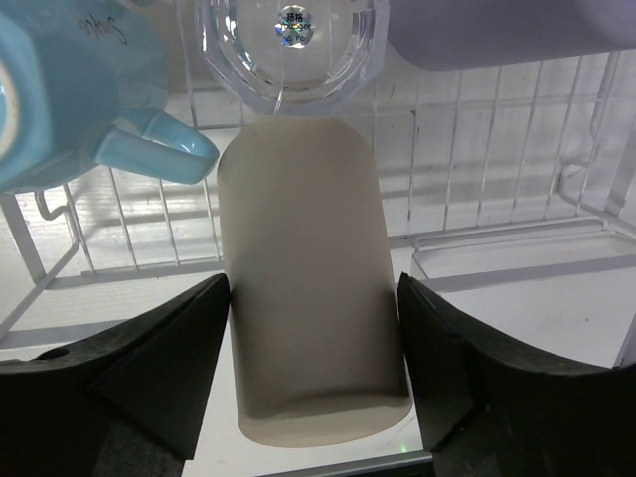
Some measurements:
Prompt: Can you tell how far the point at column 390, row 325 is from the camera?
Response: 129 millimeters

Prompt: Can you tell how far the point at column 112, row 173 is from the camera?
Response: 265 millimeters

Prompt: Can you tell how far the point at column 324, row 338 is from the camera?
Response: 119 millimeters

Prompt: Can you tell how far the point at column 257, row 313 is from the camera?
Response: 126 millimeters

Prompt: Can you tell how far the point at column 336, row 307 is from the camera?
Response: 123 millimeters

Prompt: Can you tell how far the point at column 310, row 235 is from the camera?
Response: 130 millimeters

